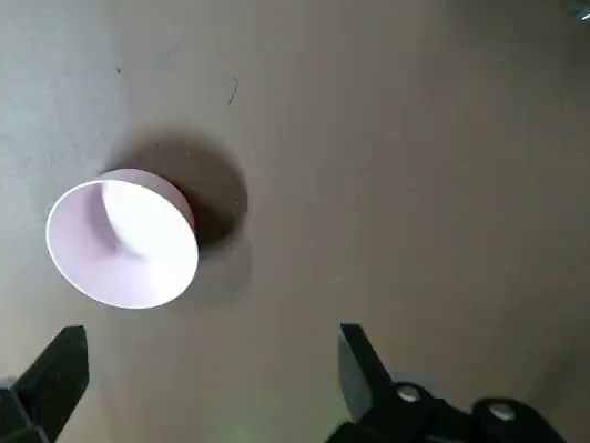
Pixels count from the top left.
Query: How far do the fingertips need to slide left or right to match up with the pink bowl at x=122, y=239 (centimeters)?
Result: left by 10.1 cm
Query: How much farther forward along the tool axis is the pink bowl at x=122, y=239 than the fingertips (centimeters)?
Result: approximately 23.9 cm
